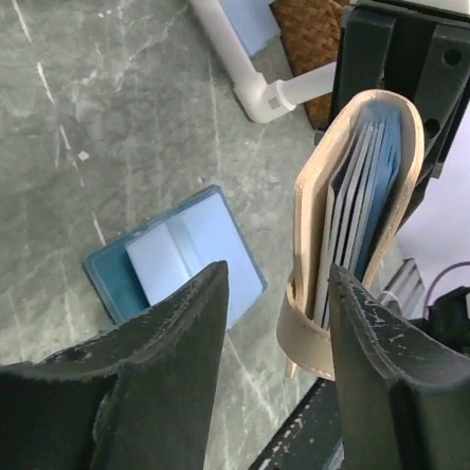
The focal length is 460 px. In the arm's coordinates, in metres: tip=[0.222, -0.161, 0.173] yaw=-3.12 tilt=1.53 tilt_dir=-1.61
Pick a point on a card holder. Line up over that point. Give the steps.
Card holder: pixel (305, 340)
Going straight down, the gripper lands at: (6, 355)
Gap right in the picture ≈ 0.030 m
Gap up in the picture ≈ -0.012 m, ignoring height (the point only appears above the landing spot because of the viewpoint)
Picture right, in the arm's axes = (cos(yaw), sin(yaw)) = (cos(-3.12), sin(-3.12)) = (-1.000, -0.022)
Picture up, in the arm's axes = (-sin(yaw), cos(yaw)) = (0.022, -1.000)
Move = gap right × picture right + gap up × picture up = 0.030 × (-1.000, -0.022) + (-0.012) × (0.022, -1.000) = (-0.030, 0.011) m
Goal = tip + move = (0.222, -0.161) + (-0.030, 0.011) = (0.192, -0.150) m
Distance to move = √((-0.030)² + 0.011²) = 0.032 m
Lined up before the move (within 0.02 m)? 0.032 ≥ 0.02, so no
